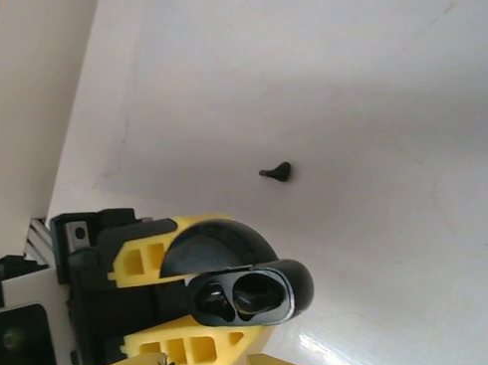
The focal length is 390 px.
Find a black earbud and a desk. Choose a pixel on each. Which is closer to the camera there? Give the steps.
Black earbud: pixel (278, 171), depth ≈ 31.7 cm
Desk: pixel (382, 141), depth ≈ 26.5 cm
Depths: 26.5 < 31.7
Closer: desk
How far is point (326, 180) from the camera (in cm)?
29.5
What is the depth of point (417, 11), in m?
0.255
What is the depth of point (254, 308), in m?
0.130
